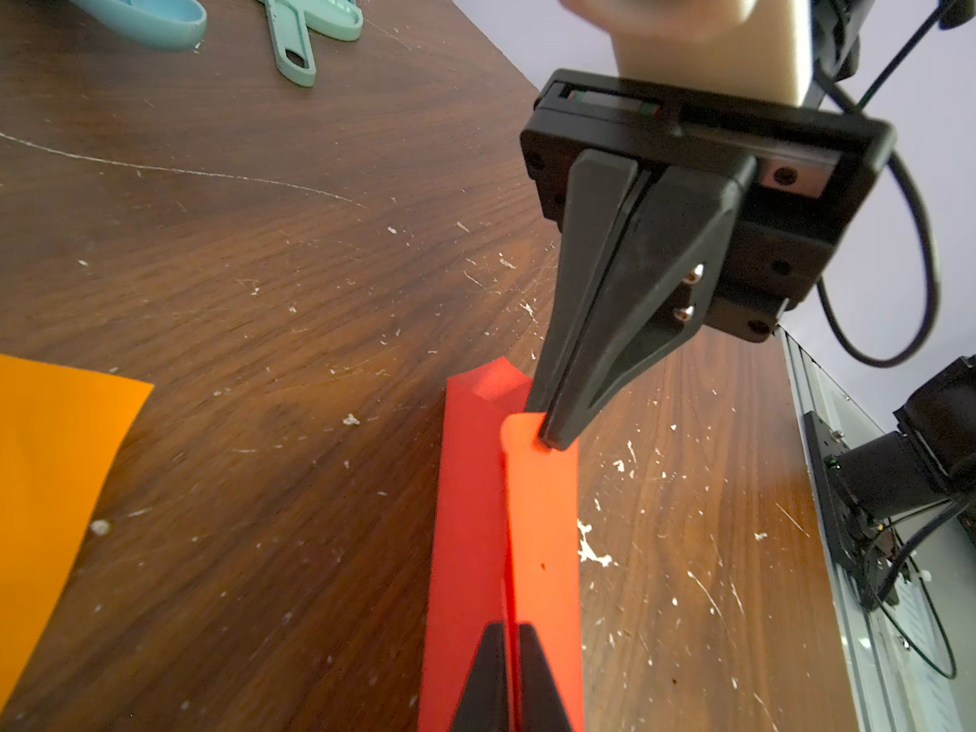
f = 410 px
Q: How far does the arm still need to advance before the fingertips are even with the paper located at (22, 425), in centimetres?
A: 2.9
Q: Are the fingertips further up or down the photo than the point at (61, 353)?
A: down
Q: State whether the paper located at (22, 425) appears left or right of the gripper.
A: left
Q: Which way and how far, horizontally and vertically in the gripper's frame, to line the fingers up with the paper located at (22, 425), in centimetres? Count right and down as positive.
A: [-12.4, -3.5]
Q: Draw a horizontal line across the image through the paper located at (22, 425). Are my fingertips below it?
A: yes
